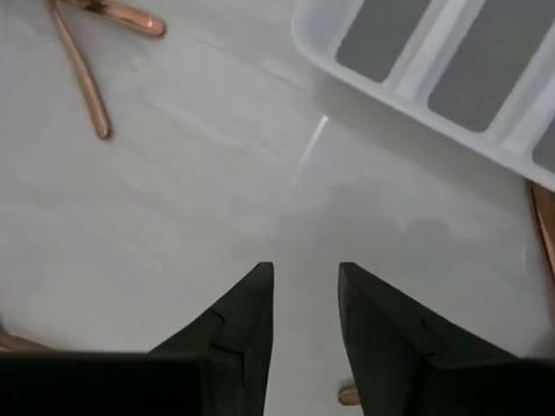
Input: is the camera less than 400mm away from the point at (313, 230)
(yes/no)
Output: Yes
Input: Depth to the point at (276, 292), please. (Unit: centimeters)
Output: It's about 23.4cm away.
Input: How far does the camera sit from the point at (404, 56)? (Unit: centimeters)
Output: I'd say 20.5cm.
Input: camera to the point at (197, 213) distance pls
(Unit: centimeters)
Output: Looks like 24.3cm.
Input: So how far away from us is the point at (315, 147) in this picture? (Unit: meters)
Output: 0.226m or so.
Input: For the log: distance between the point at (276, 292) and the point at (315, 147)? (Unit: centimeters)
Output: Best guess: 9.3cm.
